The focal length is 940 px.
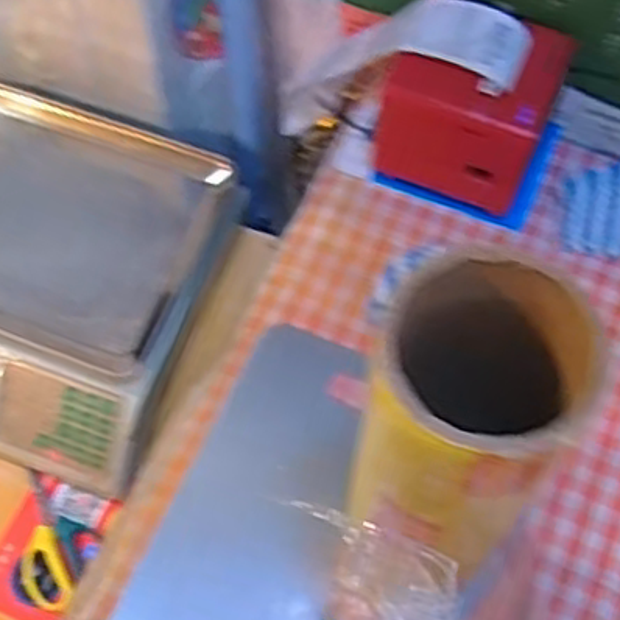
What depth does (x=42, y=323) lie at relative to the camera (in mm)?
859

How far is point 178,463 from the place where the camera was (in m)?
0.716

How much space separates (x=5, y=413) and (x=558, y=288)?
2.029 feet

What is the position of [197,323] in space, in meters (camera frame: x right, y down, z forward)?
(-0.115, 0.014, 0.953)

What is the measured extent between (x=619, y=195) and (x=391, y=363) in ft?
1.787

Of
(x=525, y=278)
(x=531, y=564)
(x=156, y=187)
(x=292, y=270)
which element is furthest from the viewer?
(x=156, y=187)

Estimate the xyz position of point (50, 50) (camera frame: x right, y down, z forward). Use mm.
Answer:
(-248, -247, 898)

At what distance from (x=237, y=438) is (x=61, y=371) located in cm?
20.3

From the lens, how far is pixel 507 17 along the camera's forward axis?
2.468 ft

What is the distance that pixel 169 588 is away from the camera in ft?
2.273

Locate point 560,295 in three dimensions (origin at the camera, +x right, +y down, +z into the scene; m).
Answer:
(0.094, -0.005, 0.362)

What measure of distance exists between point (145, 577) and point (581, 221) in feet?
1.511

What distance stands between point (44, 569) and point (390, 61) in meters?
0.535

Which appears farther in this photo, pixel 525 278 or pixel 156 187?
pixel 156 187

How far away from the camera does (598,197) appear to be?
2.701 ft

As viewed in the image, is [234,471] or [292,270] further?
[292,270]

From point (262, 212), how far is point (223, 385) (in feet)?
1.091

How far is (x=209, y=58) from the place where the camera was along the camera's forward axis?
3.111 feet

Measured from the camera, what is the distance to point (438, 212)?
827 mm

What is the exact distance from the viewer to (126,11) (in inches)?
31.59

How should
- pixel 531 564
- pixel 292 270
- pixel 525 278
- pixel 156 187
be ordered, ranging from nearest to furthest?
pixel 525 278 → pixel 531 564 → pixel 292 270 → pixel 156 187

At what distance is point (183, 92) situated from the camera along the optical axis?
931mm
